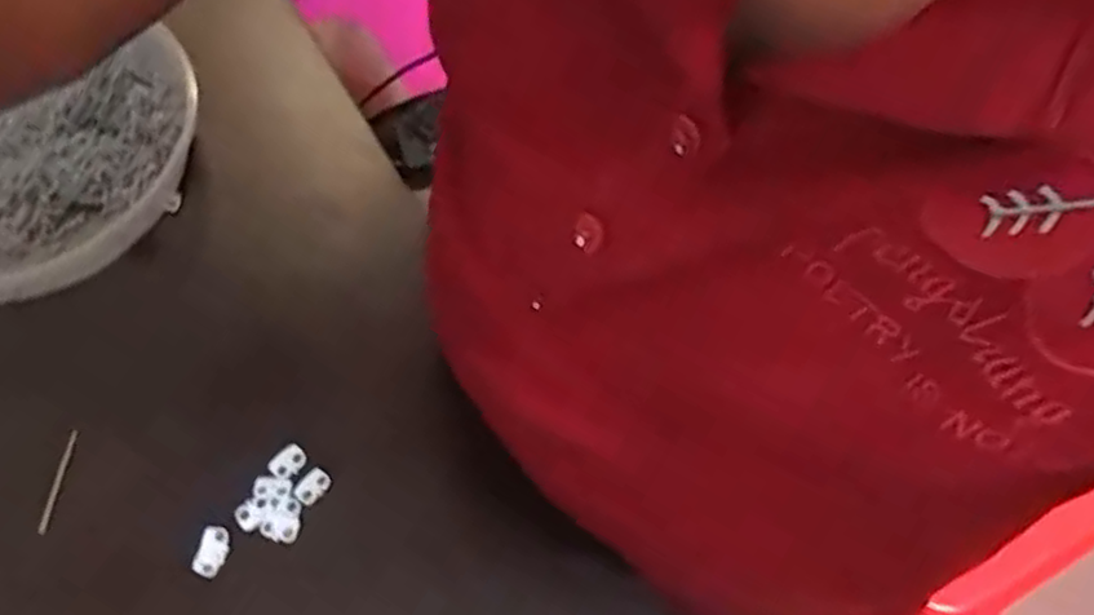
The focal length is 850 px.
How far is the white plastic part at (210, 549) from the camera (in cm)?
42.0
